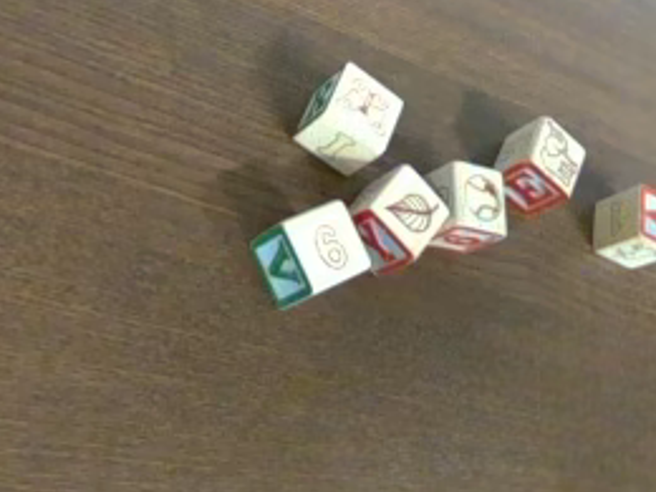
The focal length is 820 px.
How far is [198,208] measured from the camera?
1.075 ft

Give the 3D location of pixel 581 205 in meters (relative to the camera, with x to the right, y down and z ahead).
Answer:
(0.136, -0.021, 0.447)

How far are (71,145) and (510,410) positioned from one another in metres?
0.226

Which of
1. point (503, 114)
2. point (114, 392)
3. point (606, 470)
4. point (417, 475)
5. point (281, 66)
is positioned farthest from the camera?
point (503, 114)

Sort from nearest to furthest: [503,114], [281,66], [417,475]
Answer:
[417,475], [281,66], [503,114]

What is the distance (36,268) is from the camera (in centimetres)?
28.7

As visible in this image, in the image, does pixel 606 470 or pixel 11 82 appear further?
pixel 606 470

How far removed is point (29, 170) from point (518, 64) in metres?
0.273

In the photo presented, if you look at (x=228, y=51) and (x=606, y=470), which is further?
(x=606, y=470)

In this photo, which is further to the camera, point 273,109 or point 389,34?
point 389,34

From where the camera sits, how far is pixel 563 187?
39.6cm

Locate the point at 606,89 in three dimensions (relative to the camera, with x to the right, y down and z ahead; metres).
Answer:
(0.162, -0.091, 0.487)

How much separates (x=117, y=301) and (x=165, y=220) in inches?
1.53

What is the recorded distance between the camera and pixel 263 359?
322mm

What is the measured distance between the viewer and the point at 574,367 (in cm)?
40.8

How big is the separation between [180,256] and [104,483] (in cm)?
9.0

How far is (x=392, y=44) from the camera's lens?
1.343 feet

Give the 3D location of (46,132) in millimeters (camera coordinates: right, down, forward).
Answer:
(-105, -42, 305)

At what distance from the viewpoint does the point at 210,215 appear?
329 mm

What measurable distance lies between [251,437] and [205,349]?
0.038 meters

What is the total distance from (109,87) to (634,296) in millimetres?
294

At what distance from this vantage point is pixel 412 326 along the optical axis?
364 mm

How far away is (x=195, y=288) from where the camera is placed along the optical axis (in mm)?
316
